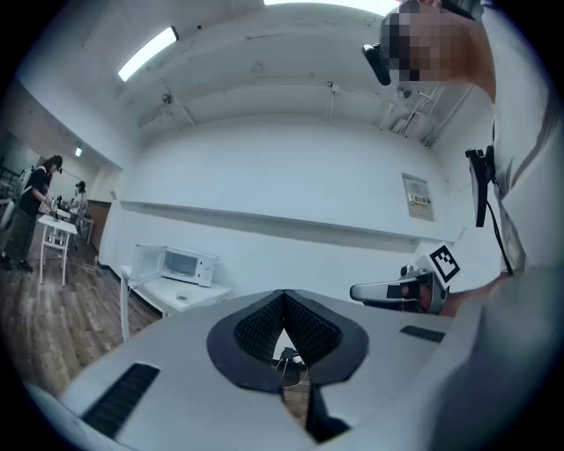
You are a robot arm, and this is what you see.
distance from camera to the spot at (248, 271) ... 1.24 m.
dist the spot at (278, 118) to the spot at (248, 271) ... 2.03 m.
3D dist the spot at (286, 147) to the spot at (363, 297) ... 1.60 m.
estimated 3D distance, the spot at (325, 184) to the spot at (239, 131) ... 1.43 m.
closer: the spot at (317, 149) or the spot at (363, 297) ... The spot at (363, 297).
the spot at (278, 118) depth value ... 1.59 m.
nearer item, the spot at (325, 184) vs the spot at (239, 131) ... The spot at (325, 184).
